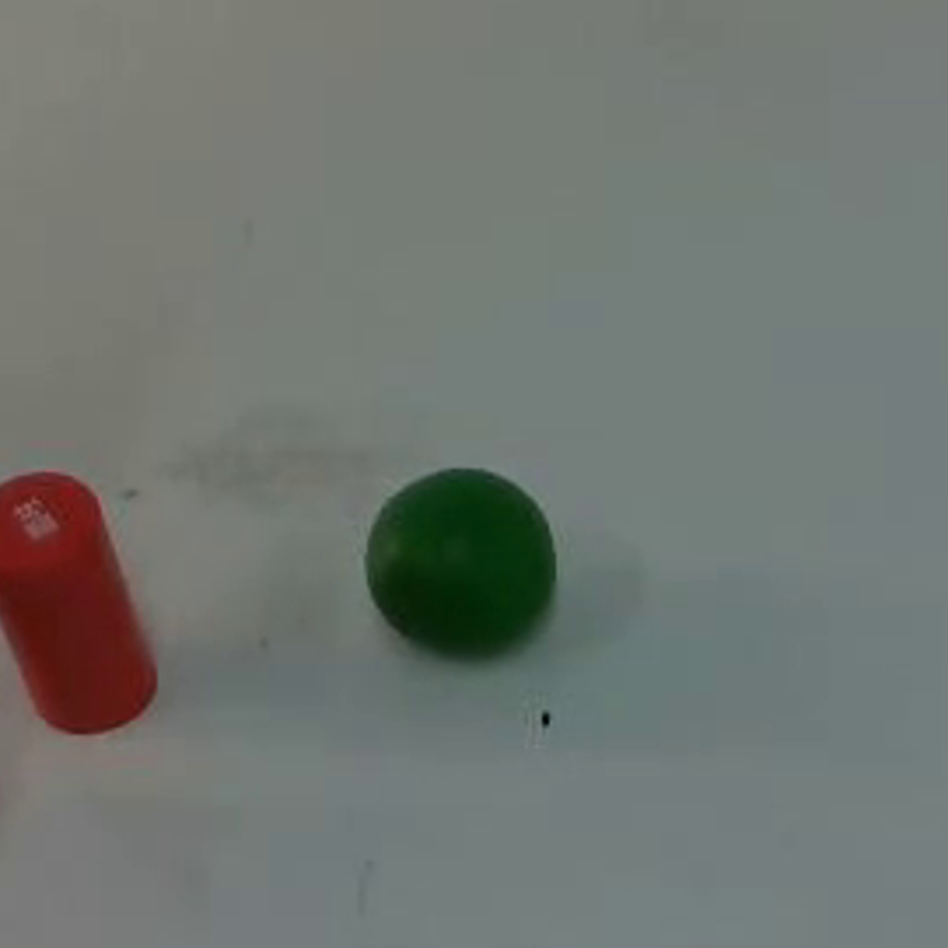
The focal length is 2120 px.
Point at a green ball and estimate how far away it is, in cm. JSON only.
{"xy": [460, 564], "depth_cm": 48.1}
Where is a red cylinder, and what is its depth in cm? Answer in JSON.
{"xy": [40, 547], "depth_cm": 45.3}
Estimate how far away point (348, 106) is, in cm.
65.0
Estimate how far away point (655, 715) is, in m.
0.493
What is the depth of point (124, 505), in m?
0.545
